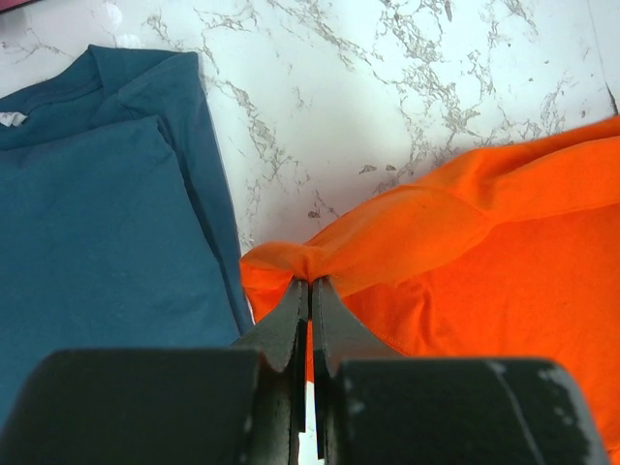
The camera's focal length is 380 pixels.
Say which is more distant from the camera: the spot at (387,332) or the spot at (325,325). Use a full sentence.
Measured from the camera, the farther of the spot at (387,332) and the spot at (325,325) is the spot at (387,332).
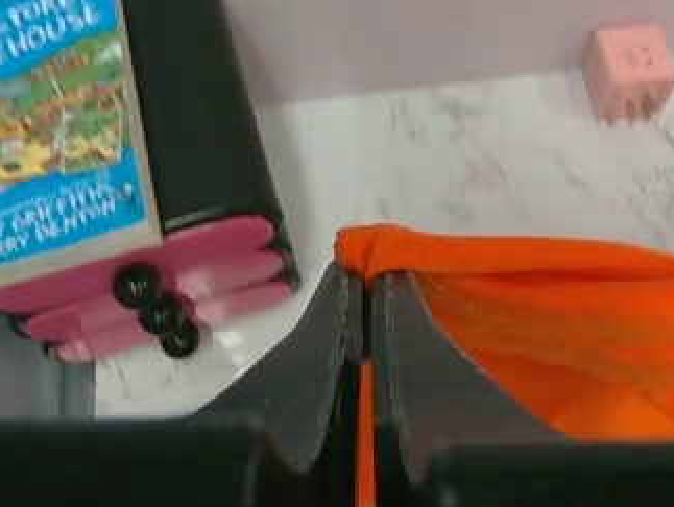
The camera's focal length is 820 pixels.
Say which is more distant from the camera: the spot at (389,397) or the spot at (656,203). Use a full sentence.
Measured from the camera, the farther of the spot at (389,397) and the spot at (656,203) is the spot at (656,203).
